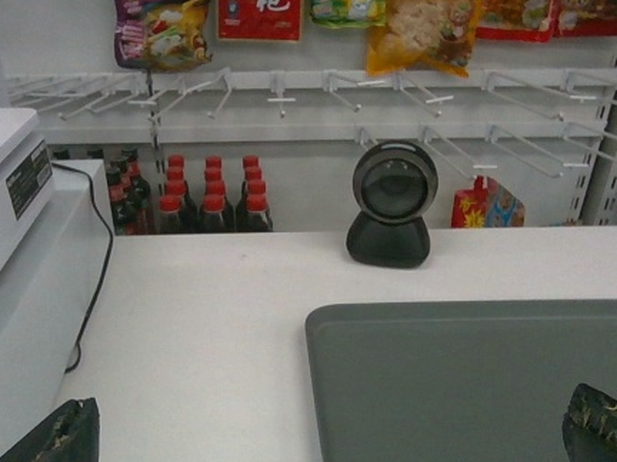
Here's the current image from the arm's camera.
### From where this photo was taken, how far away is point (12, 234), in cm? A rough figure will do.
39 centimeters, roughly.

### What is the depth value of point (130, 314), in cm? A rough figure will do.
Looks like 55 centimeters.

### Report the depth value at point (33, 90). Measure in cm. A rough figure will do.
It's about 99 centimeters away.

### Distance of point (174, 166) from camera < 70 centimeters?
No.

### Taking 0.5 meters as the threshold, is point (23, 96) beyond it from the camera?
Yes.

